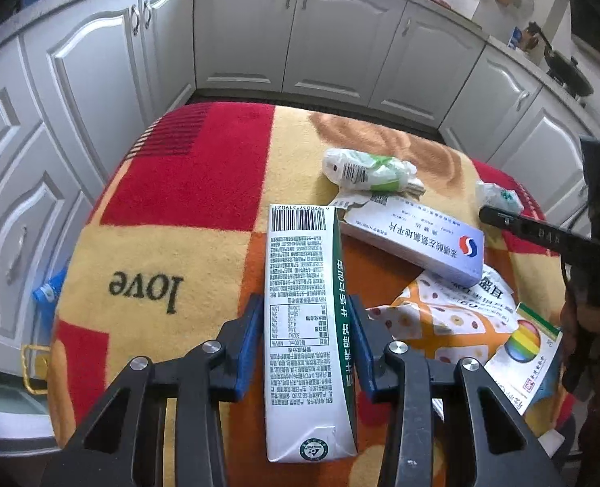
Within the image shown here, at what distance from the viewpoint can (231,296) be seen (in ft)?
0.477

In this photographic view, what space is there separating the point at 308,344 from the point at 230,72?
130.9 centimetres

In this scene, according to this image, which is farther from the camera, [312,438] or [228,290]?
[228,290]

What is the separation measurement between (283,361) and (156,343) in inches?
3.35

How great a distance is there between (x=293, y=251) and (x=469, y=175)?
268mm

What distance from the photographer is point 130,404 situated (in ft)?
0.159

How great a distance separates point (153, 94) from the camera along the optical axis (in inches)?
26.14

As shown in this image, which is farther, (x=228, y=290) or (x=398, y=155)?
(x=398, y=155)

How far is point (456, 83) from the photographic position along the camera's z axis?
0.918 m

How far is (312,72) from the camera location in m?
1.001

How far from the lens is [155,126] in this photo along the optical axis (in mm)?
217

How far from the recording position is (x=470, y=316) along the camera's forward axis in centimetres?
11.3

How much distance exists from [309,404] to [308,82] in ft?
4.267

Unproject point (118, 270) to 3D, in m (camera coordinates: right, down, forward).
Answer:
(-0.126, 0.019, 0.138)

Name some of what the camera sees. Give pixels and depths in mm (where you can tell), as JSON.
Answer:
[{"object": "rainbow-printed box", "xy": [525, 354]}, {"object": "orange dotted wrapper", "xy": [441, 325], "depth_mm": 111}, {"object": "white medicine box", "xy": [419, 241], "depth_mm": 155}, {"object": "flattened milk carton", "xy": [304, 321], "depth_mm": 101}]

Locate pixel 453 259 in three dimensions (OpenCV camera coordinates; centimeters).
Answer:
(10.7, 1.1, 14.9)

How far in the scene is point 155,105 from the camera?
0.707 meters
